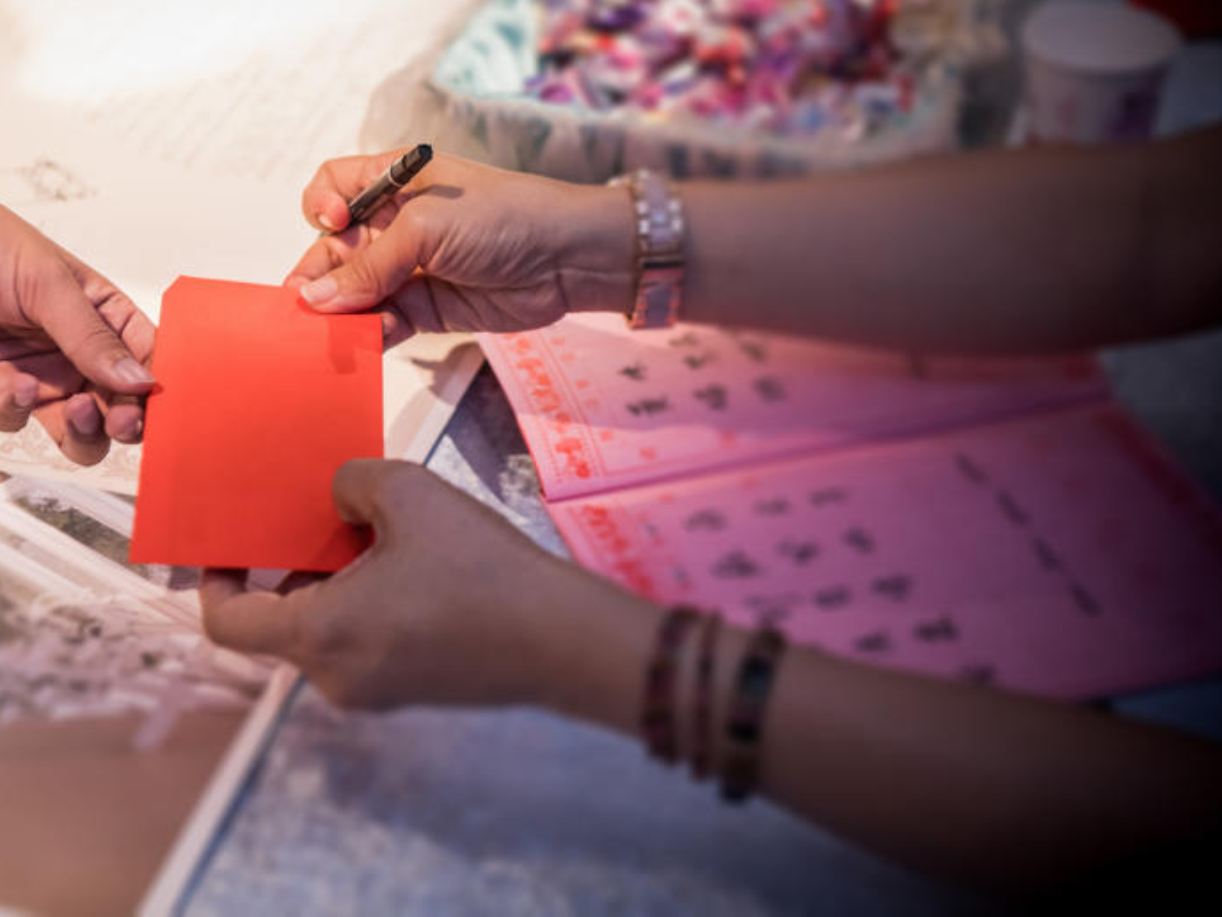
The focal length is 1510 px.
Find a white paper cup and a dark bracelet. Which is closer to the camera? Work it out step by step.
White paper cup: pixel (1095, 70), depth ≈ 67.5 cm
Dark bracelet: pixel (748, 713), depth ≈ 47.3 cm
Compare the depths: 47.3 < 67.5
Answer: dark bracelet
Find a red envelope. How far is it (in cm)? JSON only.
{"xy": [254, 427], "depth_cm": 55.4}
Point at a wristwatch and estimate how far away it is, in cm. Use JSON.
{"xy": [656, 249], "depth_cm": 58.0}
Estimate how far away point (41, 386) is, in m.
0.60
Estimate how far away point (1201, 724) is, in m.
0.46
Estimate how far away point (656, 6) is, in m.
0.86
